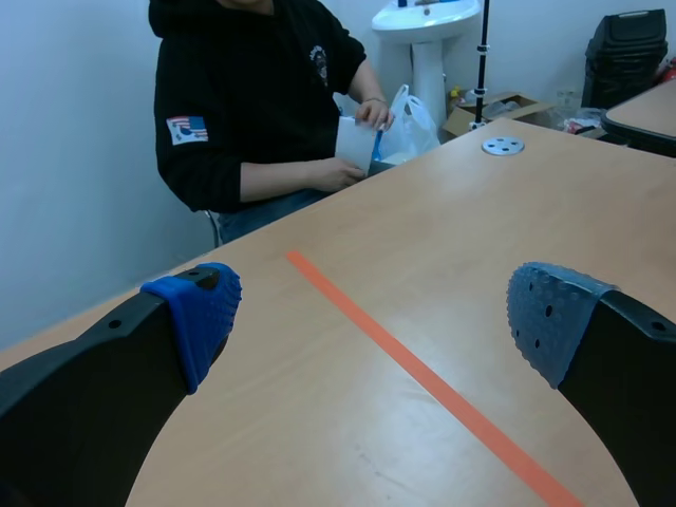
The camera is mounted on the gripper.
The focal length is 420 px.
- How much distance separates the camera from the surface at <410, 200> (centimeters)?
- about 67.3 centimeters
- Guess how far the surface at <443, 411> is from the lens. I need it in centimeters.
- about 37.4 centimeters
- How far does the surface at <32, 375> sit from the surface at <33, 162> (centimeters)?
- about 92.8 centimeters
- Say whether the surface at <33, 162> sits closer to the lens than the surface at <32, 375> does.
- no
